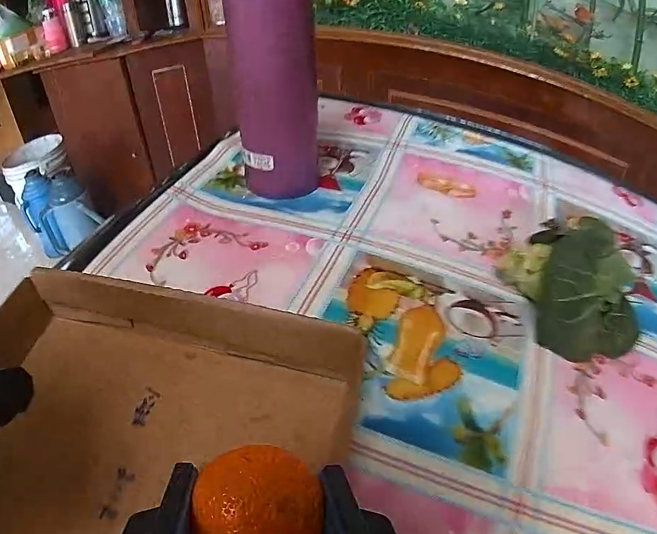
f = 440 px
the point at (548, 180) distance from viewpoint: 14.9 in.
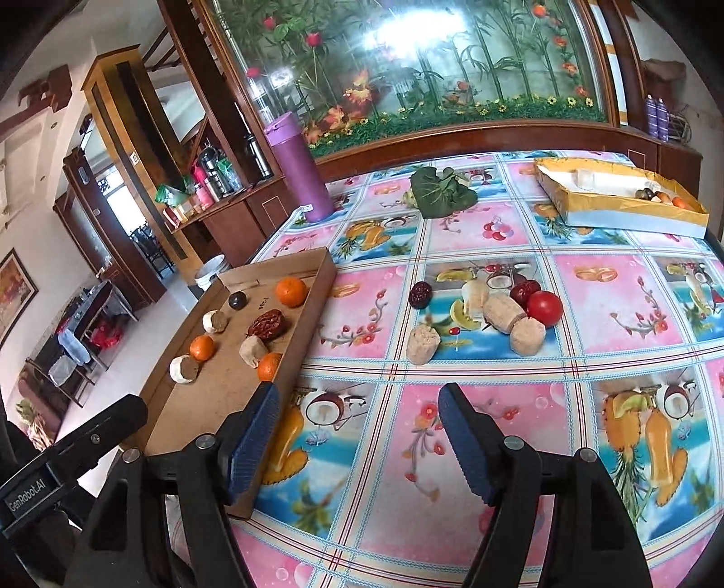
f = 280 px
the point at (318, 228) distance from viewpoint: 19.3 in.
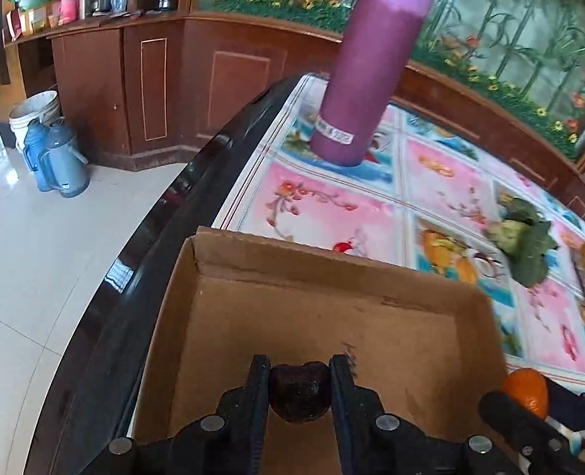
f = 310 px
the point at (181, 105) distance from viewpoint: 47.7 in.
